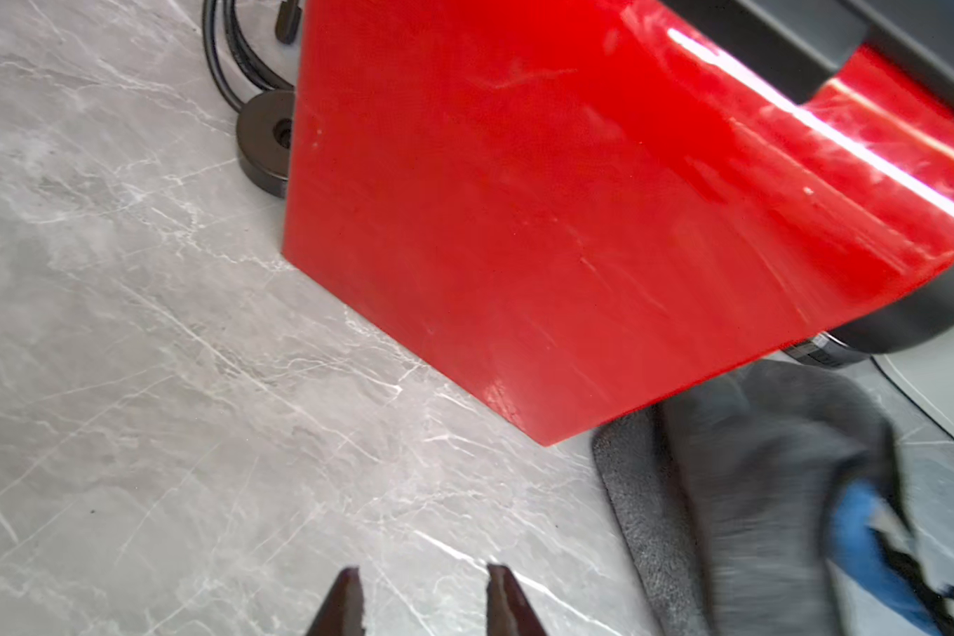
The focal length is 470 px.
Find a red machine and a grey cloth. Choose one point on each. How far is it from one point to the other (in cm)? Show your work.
Red machine: pixel (571, 201), depth ≈ 14.3 cm
Grey cloth: pixel (725, 469), depth ≈ 24.8 cm
Offset across the image ≈ 15.6 cm
Depth offset = 24.8 - 14.3 = 10.5 cm
Total distance = sqrt(offset across the image^2 + depth offset^2) = sqrt(15.6^2 + 10.5^2) = 18.8 cm
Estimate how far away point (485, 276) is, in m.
0.19
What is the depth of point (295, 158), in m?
0.19
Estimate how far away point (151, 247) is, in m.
0.24
